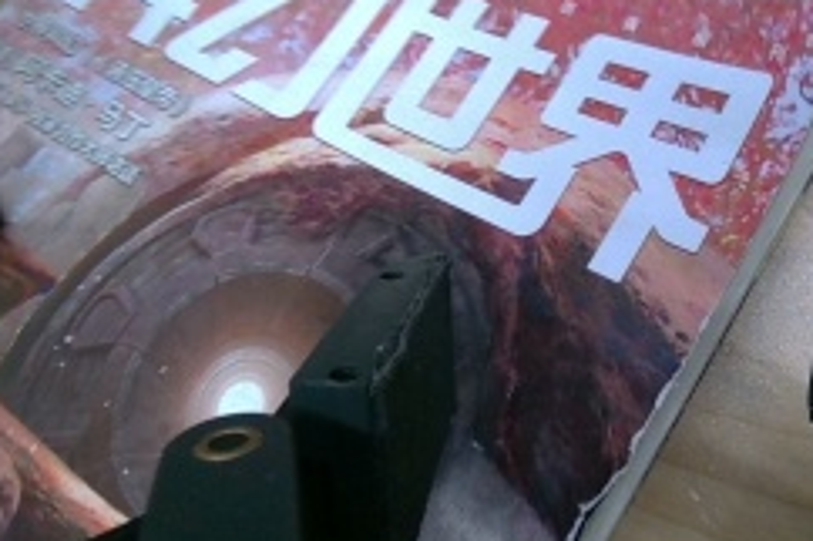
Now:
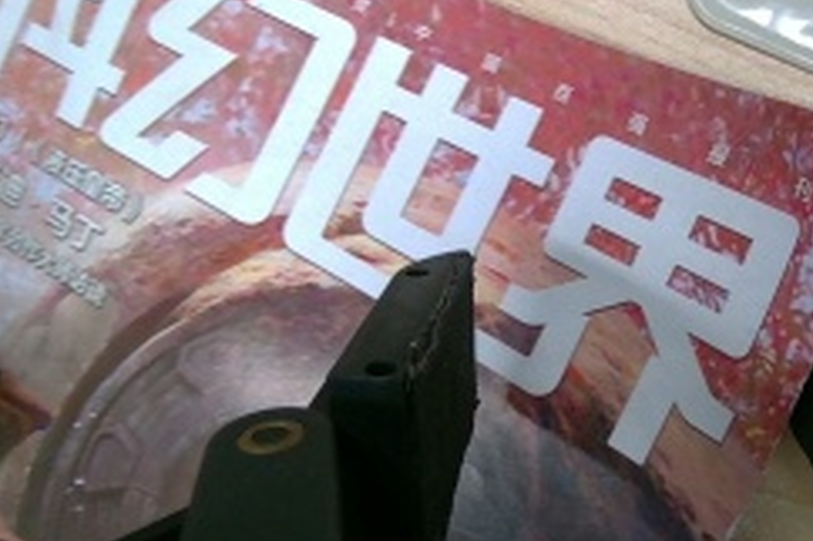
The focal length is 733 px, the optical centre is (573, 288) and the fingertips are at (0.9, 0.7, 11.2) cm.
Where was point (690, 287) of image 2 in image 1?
[671, 135]
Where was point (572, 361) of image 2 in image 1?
[559, 204]
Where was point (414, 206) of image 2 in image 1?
[431, 99]
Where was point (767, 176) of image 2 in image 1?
[744, 49]
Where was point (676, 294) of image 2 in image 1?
[659, 142]
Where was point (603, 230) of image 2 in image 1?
[595, 101]
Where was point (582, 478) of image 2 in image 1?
[560, 301]
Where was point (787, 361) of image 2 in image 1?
[761, 178]
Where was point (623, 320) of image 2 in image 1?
[608, 167]
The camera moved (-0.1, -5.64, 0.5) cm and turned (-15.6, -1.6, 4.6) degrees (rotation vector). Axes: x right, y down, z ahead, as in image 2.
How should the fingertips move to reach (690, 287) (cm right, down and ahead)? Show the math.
Match in image 1: (671, 135)
Lens distortion: small
Corrected for the turn = (671, 135) rotated by (15.6, 1.6, -4.6) degrees = (681, -102)
Disparity in y = -102 - 287 = -389 px
Pixels from centre = -102 - 288 = -390 px
Depth = (focal length * move down - pixels from centre * move ahead) / disparity = (733 * (-5.64) - (-390) * 0.5) / (-389) = (-4134.12 - (-195)) / (-389) = -3939.12 / (-389) = 10.1 cm
Right of the camera = (x - centre x) * depth / focal length = (690 - 573) * 10.1 / 733 = 1.6 cm
Down from the camera = (y - centre y) * depth / focal length = (287 - 288) * 10.1 / 733 = 0.0 cm
From the fingertips = (right, down, depth) - fingertips = (1.6, 0.0, 10.1) - (0.9, 0.7, 11.2) = (0.7, -0.7, -1.1) cm
Is that point where the fingertips would close? yes
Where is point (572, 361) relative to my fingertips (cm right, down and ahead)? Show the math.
Match in image 1: (559, 204)
Lens distortion: small
Corrected for the turn = (559, 204) rotated by (15.6, 1.6, -4.6) degrees = (564, -9)
Disparity in y = -9 - 361 = -370 px
Pixels from centre = -9 - 288 = -297 px
Depth = (focal length * move down - pixels from centre * move ahead) / disparity = (733 * (-5.64) - (-297) * 0.5) / (-370) = (-4134.12 - (-148.5)) / (-370) = -3985.62 / (-370) = 10.8 cm
Right of the camera = (x - centre x) * depth / focal length = (572 - 573) * 10.8 / 733 = 0.0 cm
Down from the camera = (y - centre y) * depth / focal length = (361 - 288) * 10.8 / 733 = 1.1 cm
From the fingertips = (right, down, depth) - fingertips = (0.0, 1.1, 10.8) - (0.9, 0.7, 11.2) = (-0.9, 0.4, -0.4) cm
Is that point where the fingertips would close? yes
